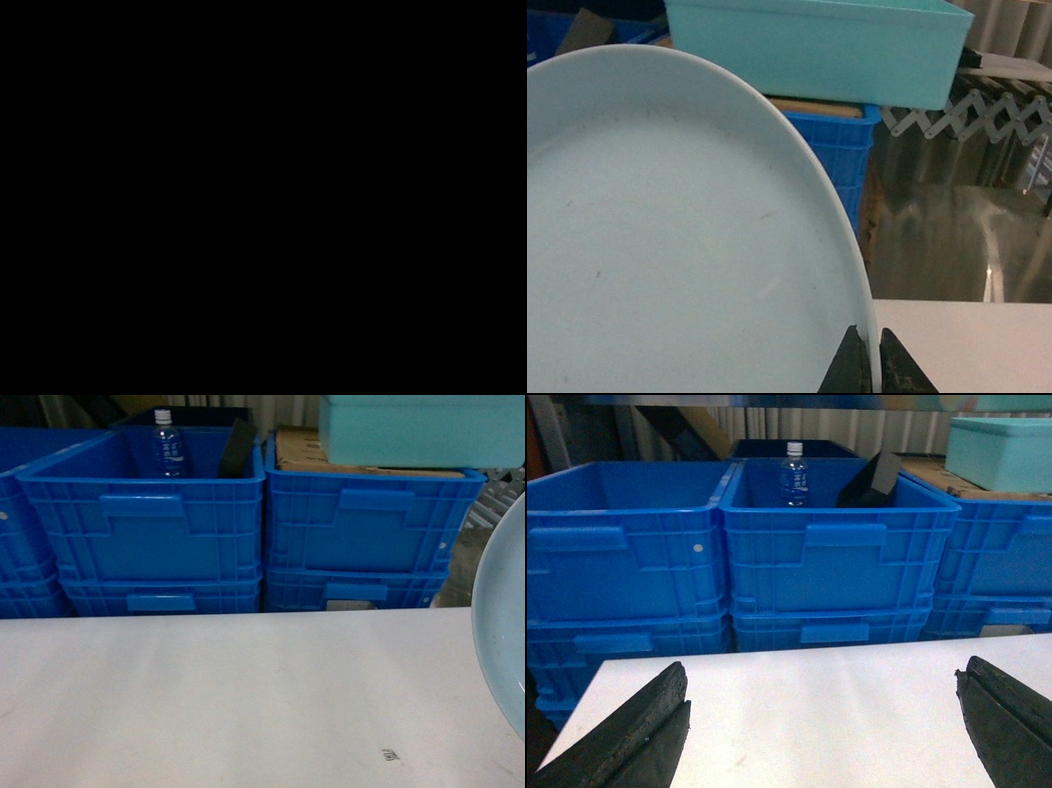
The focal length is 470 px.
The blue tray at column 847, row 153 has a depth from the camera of 519 millimetres.
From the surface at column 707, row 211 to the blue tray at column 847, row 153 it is 400 millimetres.
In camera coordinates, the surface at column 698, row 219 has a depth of 132 millimetres.
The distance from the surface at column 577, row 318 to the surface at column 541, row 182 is 46 millimetres.
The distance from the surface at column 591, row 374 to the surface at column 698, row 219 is 53 millimetres.
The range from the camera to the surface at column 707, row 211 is 131 millimetres.
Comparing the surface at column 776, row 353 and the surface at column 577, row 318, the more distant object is the surface at column 577, row 318.
